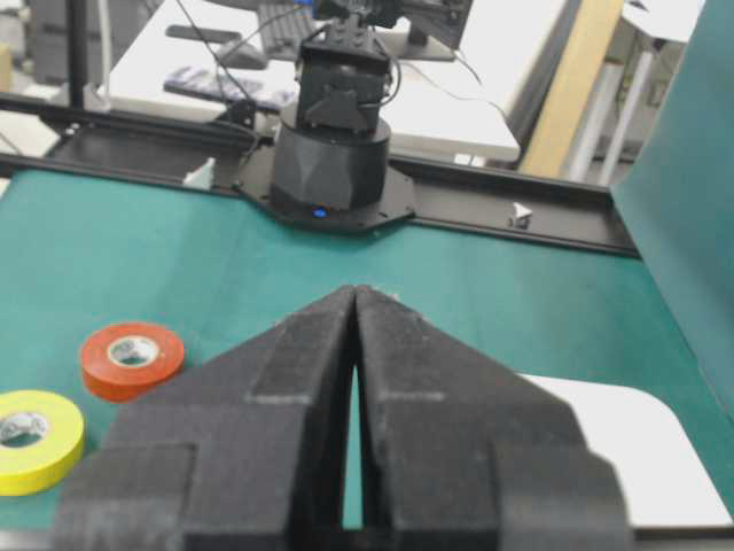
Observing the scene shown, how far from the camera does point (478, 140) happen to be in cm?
120.5

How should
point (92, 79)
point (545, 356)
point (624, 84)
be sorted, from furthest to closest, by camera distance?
point (624, 84) > point (92, 79) > point (545, 356)

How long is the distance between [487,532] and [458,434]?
0.011 meters

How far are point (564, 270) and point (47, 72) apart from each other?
2423 millimetres

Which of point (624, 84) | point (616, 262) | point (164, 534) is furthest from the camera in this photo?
point (624, 84)

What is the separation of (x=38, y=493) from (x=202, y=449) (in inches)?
16.30

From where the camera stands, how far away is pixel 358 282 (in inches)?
27.82

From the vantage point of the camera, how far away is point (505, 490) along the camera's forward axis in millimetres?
77

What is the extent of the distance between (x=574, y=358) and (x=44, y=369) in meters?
0.435

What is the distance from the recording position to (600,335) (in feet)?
2.305

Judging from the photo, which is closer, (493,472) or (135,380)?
(493,472)

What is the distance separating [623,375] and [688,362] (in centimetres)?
8.5

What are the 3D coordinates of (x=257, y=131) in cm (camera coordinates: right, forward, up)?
(-13.6, 94.5, 19.5)

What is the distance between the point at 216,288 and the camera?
2.150 ft

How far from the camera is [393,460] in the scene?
81 mm

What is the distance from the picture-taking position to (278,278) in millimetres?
688

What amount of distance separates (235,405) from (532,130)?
2758 mm

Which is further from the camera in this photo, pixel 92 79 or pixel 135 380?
pixel 92 79

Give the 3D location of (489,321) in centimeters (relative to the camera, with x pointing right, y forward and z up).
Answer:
(11.5, 68.9, -3.4)

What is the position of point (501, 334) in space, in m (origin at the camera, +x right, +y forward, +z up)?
(0.124, 0.673, -0.045)

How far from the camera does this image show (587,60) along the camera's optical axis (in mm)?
2597

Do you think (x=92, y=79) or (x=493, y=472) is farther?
(x=92, y=79)

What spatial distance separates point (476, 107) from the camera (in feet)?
4.473
